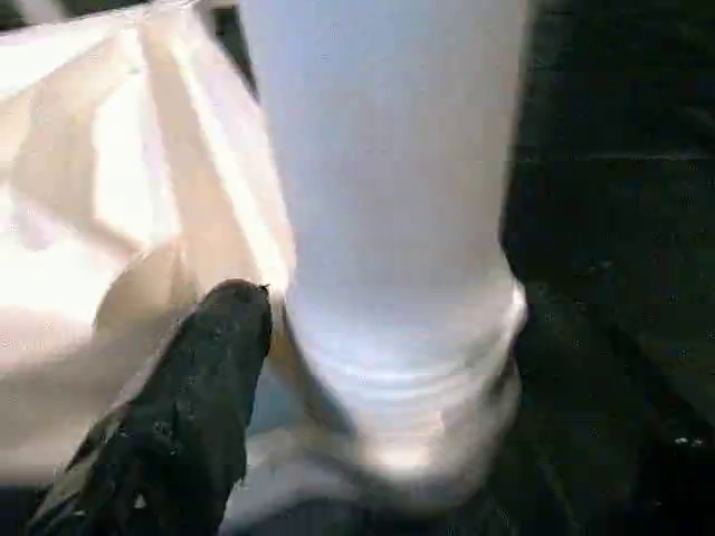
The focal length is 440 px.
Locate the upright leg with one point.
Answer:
(391,201)

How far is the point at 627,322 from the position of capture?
6.42 inches
